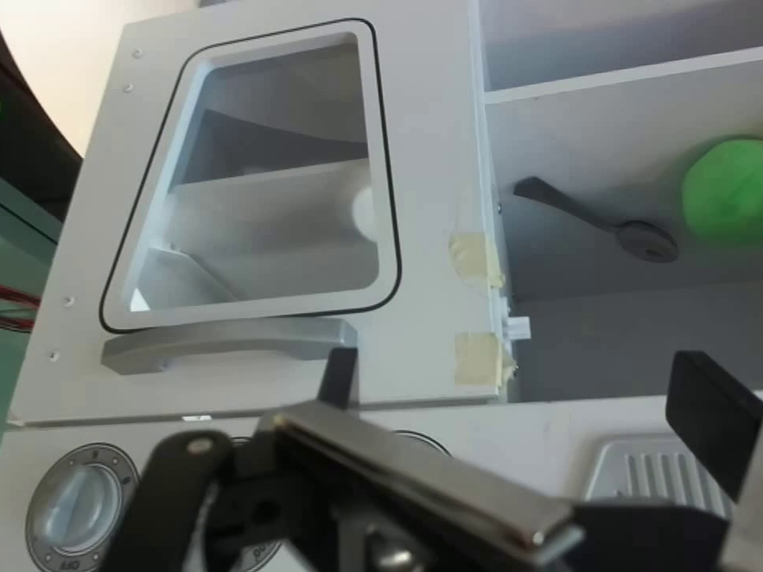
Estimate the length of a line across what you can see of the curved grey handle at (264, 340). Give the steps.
True size ≈ 12.4 cm
Edges: (102, 353), (356, 333)
Size in the image = √((356 - 102)² + (353 - 333)²) = 255 px
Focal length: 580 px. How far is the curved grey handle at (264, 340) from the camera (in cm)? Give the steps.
Distance from the camera = focal length × true size / size in the image = 580 × 12.4 / 255 = 28.2 cm
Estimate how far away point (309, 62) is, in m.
0.39
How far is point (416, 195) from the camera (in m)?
0.30
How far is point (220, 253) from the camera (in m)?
0.42
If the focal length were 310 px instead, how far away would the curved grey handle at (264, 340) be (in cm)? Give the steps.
Distance from the camera = focal length × true size / size in the image = 310 × 12.4 / 255 = 15.1 cm
